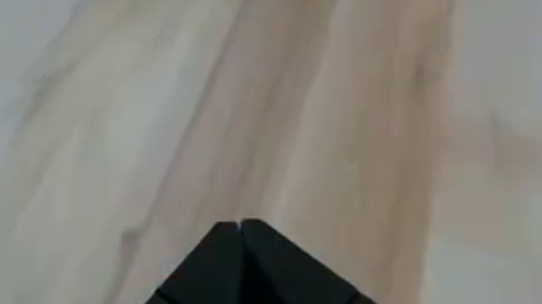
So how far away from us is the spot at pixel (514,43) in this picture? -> 236 millimetres
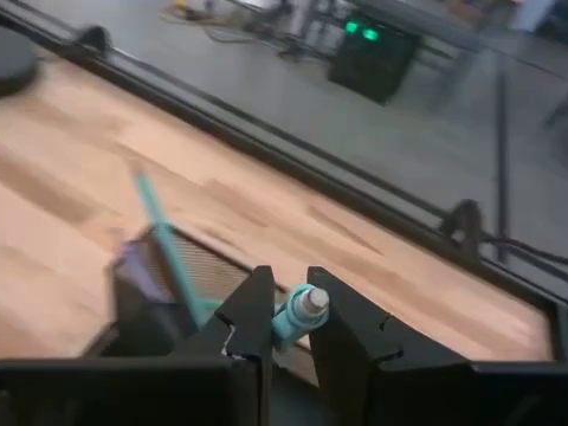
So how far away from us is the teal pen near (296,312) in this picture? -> 84 millimetres
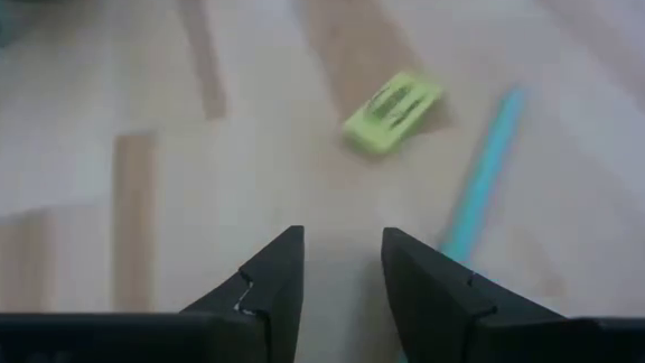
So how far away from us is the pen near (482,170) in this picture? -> 138 millimetres
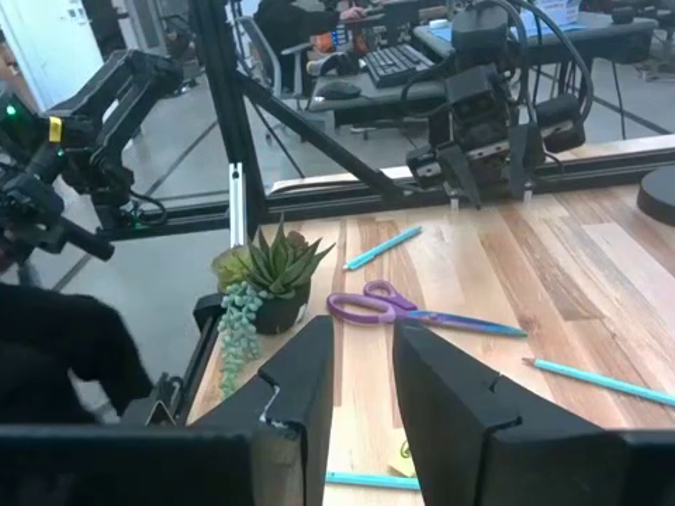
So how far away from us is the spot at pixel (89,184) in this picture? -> 695 millimetres
